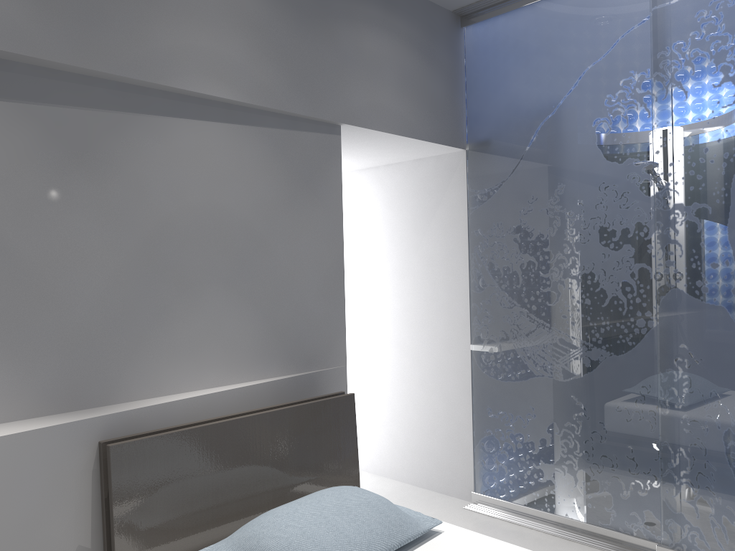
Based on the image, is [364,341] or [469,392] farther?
[364,341]

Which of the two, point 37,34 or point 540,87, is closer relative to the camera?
point 37,34

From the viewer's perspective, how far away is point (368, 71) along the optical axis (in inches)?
118

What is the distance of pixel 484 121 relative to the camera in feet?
11.4

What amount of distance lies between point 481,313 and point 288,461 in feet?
5.05

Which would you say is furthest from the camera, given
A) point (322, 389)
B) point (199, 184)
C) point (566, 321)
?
point (566, 321)

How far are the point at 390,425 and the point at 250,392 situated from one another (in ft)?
5.80

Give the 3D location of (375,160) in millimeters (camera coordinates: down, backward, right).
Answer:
(-698, -3857, 50)

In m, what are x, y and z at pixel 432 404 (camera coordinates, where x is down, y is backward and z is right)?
(0.77, -3.80, 0.39)

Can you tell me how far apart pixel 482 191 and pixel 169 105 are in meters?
1.80

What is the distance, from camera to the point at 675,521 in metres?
2.79

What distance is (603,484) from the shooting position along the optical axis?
3043 millimetres

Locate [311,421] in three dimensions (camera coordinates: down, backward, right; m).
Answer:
(0.57, -2.48, -0.22)

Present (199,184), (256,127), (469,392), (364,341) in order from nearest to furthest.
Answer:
(199,184) → (256,127) → (469,392) → (364,341)

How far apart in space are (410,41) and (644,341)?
6.07ft

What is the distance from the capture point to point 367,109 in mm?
2996

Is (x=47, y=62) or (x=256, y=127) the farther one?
(x=256, y=127)

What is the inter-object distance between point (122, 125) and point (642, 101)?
221cm

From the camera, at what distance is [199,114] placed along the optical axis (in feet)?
7.86

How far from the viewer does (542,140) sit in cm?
323

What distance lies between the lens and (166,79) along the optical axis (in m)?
2.24

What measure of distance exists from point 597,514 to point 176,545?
202 centimetres

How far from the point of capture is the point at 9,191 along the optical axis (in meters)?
1.93
